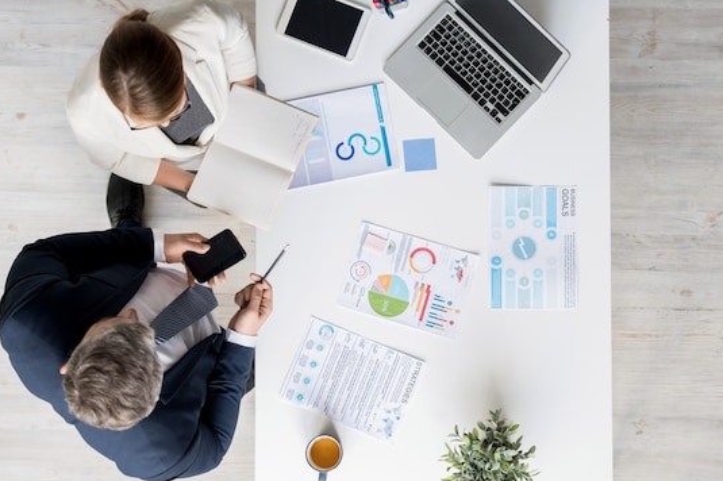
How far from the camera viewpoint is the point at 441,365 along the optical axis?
1.56 meters

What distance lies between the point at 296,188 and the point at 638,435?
147cm

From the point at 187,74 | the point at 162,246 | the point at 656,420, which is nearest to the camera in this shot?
the point at 187,74

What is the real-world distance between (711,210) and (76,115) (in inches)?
77.8

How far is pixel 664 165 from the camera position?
221 cm

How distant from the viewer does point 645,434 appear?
85.8 inches

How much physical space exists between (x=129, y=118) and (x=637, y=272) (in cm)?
169

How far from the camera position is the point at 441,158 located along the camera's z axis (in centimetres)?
156

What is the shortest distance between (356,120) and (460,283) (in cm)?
46

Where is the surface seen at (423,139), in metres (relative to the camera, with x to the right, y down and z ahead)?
(0.15, -0.24, 1.56)

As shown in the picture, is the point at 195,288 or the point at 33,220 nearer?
the point at 195,288

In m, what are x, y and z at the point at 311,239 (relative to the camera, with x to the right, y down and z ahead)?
(-0.12, 0.00, 1.57)

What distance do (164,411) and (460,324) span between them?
69 cm

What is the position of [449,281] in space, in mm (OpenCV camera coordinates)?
(209, 98, 1553)

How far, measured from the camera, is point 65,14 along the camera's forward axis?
7.40ft

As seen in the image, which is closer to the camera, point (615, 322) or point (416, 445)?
point (416, 445)

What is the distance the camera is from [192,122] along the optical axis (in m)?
1.51

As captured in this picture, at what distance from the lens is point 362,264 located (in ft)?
5.14

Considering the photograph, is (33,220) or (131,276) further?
(33,220)

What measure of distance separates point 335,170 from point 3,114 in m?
1.37

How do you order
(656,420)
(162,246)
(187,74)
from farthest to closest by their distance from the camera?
(656,420) > (162,246) > (187,74)

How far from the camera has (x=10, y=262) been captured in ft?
7.36

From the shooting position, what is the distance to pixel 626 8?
7.25ft
